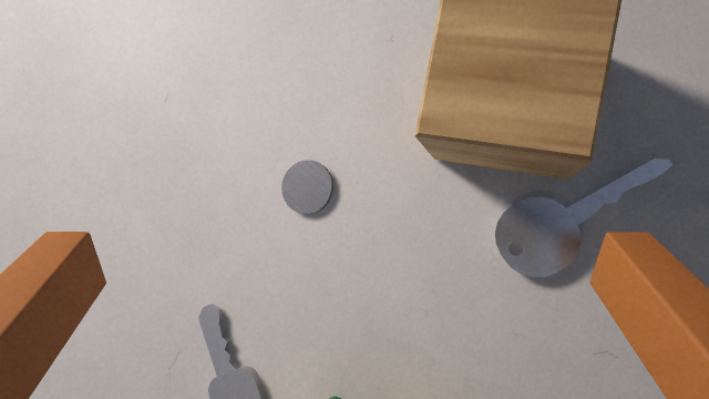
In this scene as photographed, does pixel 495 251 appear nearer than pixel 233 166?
Yes

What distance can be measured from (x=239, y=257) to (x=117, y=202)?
5.8cm

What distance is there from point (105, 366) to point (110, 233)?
0.051 m

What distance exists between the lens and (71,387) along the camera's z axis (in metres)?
0.187

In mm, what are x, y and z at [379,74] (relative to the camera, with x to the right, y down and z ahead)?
(8, -42, 159)

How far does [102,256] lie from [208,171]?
5.7 cm

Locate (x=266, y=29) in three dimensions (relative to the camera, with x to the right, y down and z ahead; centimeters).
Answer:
(-3.2, -6.2, 17.3)

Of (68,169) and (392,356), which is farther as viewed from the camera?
(68,169)

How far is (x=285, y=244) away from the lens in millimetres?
165

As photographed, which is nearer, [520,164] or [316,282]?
[520,164]

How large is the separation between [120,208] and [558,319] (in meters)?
0.162

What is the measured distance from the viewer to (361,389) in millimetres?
154

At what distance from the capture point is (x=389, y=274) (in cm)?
15.4

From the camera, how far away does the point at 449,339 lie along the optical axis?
14.7 cm

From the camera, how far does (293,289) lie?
16.3 centimetres

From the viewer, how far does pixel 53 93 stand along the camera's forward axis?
0.200m

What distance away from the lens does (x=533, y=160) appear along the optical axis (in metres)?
0.117
